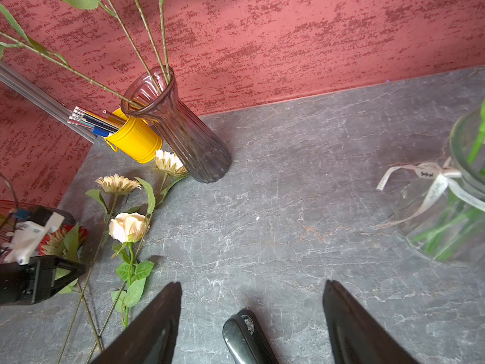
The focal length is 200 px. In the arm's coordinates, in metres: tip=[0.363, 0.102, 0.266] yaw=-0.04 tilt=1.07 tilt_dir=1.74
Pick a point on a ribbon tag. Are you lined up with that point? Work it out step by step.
Ribbon tag: pixel (426, 174)
Where the gripper would land if it went straight down: (310, 311)
Gap right in the picture: about 0.151 m
Gap up in the picture: about 0.115 m
Picture right, in the arm's axes = (cos(yaw), sin(yaw)) = (cos(-0.04), sin(-0.04)) = (0.999, -0.040)
Picture up, in the arm's axes = (-sin(yaw), cos(yaw)) = (0.040, 0.999)
Move = gap right * picture right + gap up * picture up = 0.151 * (0.999, -0.040) + 0.115 * (0.040, 0.999) = (0.155, 0.109) m
Target = tip + move = (0.363, 0.102) + (0.155, 0.109) = (0.518, 0.211) m
Length of the move = sqrt(0.155^2 + 0.109^2) = 0.189 m
Lined up (within 0.02 m)? 0.189 >= 0.02, so no
